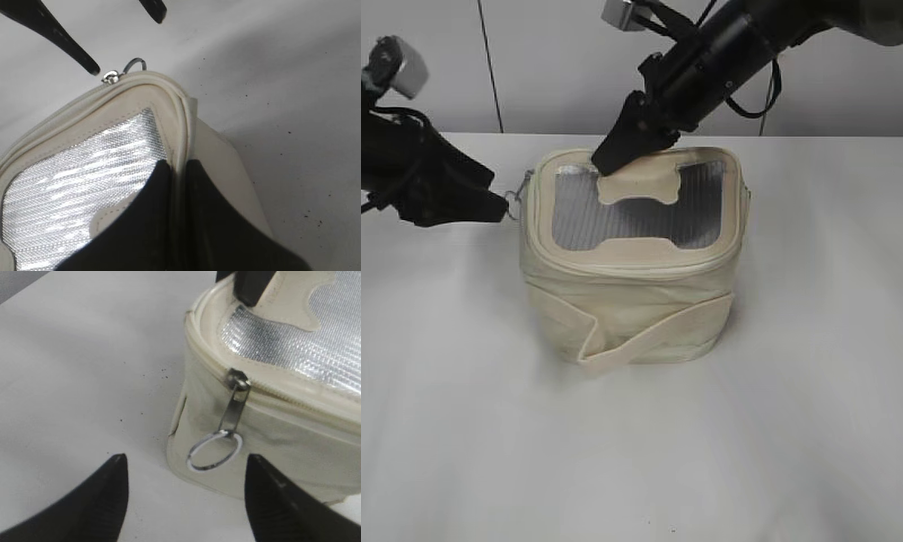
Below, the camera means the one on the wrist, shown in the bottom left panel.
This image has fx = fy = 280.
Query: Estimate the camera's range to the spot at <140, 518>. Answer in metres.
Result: 0.24 m
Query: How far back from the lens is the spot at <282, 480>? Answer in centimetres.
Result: 9 cm
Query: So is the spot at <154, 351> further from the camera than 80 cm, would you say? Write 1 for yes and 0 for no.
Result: 0
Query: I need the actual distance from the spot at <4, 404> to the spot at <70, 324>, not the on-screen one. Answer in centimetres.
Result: 12 cm
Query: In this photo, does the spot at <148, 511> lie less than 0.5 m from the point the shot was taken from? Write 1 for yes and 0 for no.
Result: 1
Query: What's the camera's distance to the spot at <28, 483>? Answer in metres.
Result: 0.26 m
